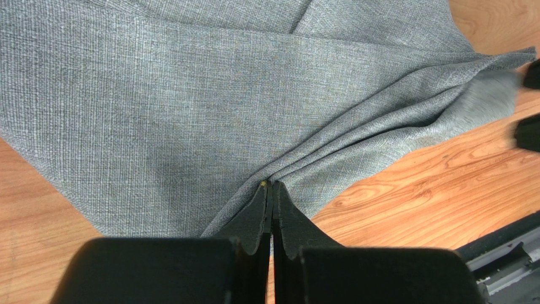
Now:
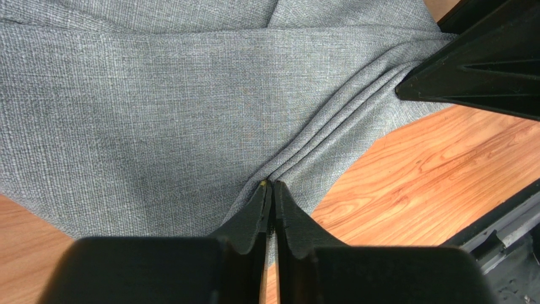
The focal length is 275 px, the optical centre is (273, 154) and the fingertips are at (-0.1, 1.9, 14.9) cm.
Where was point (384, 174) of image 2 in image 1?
[408, 164]
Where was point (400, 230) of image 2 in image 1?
[420, 224]
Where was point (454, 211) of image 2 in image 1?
[478, 214]
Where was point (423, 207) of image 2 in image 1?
[446, 205]
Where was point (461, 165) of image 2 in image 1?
[491, 167]
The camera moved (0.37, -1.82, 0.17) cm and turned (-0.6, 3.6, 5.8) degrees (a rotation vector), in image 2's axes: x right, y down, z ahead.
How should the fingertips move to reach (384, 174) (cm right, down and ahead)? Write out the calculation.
Match in image 1: (408, 164)
Lens distortion: small
With the camera's turn undone = (408, 164) rotated by (0.6, -3.6, -5.8) degrees = (387, 148)
Disparity in y = 148 − 174 = -26 px
Pixels from centre = 148 − 154 = -6 px
Depth = (focal length × move down − pixels from centre × move ahead) ÷ disparity = (275 × (-1.82) − (-6) × 0.17) ÷ (-26) = (-500.5 − (-1.02)) ÷ (-26) = -499.48 ÷ (-26) = 19.2 cm
Right of the camera = (x − centre x) × depth ÷ focal length = (384 − 273) × 19.2 ÷ 275 = 7.7 cm
Down from the camera = (y − centre y) × depth ÷ focal length = (174 − 154) × 19.2 ÷ 275 = 1.4 cm
Offset = (right, down, depth) − fingertips = (7.7, 1.4, 19.2) − (-0.1, 1.9, 14.9) = (7.8, -0.5, 4.3) cm
Between the fingers? no
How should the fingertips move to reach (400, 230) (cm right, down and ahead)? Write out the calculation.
Match in image 1: (420, 224)
Lens distortion: small
With the camera's turn undone = (420, 224) rotated by (0.6, -3.6, -5.8) degrees = (404, 205)
Disparity in y = 205 − 230 = -25 px
Pixels from centre = 205 − 154 = 51 px
Depth = (focal length × move down − pixels from centre × move ahead) ÷ disparity = (275 × (-1.82) − 51 × 0.17) ÷ (-25) = (-500.5 − 8.67) ÷ (-25) = -509.17 ÷ (-25) = 20.4 cm
Right of the camera = (x − centre x) × depth ÷ focal length = (400 − 273) × 20.4 ÷ 275 = 9.4 cm
Down from the camera = (y − centre y) × depth ÷ focal length = (230 − 154) × 20.4 ÷ 275 = 5.6 cm
Offset = (right, down, depth) − fingertips = (9.4, 5.6, 20.4) − (-0.1, 1.9, 14.9) = (9.5, 3.7, 5.5) cm
Between the fingers? no
